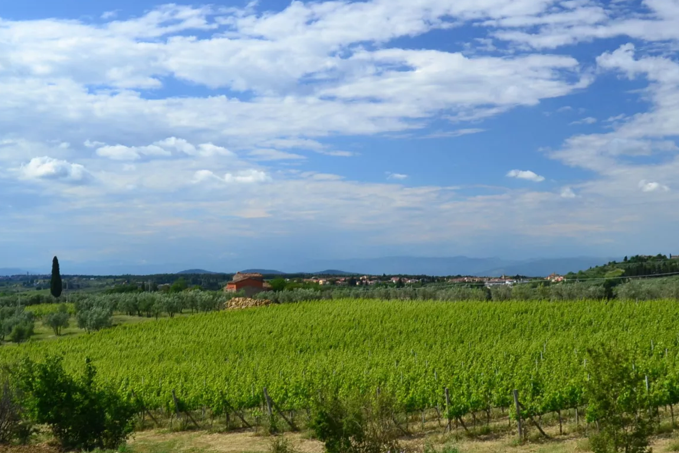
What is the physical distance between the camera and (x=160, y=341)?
40.4 metres

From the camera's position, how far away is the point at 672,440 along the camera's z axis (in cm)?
1406

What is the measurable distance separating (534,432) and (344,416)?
7.70m

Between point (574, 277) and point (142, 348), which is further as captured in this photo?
point (574, 277)

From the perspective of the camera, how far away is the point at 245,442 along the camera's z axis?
19383 millimetres

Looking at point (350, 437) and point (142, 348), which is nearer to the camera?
point (350, 437)

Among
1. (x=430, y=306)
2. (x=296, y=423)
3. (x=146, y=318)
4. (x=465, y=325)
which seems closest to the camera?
(x=296, y=423)

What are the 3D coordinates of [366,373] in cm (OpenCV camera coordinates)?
(94, 510, 2317)

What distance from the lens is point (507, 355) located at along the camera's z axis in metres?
24.4

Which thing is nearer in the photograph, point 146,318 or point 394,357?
point 394,357

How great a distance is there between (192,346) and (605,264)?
54.0 metres

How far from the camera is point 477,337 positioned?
31309 millimetres

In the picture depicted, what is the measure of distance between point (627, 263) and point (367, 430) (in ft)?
212

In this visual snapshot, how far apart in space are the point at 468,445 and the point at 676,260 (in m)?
59.8

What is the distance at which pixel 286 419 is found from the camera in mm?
20330

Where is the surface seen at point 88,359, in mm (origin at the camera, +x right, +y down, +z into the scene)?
(-6425, 3405, 17207)

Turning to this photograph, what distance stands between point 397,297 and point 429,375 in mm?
36085

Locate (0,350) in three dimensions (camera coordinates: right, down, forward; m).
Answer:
(-20.48, 7.52, 40.79)

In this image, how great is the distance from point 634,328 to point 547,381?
35.8 ft

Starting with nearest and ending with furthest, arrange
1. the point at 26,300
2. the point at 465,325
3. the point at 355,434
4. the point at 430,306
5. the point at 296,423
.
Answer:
the point at 355,434, the point at 296,423, the point at 465,325, the point at 430,306, the point at 26,300

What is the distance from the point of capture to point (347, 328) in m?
37.5

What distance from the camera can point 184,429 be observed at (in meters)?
22.9

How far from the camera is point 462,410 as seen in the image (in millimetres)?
18027
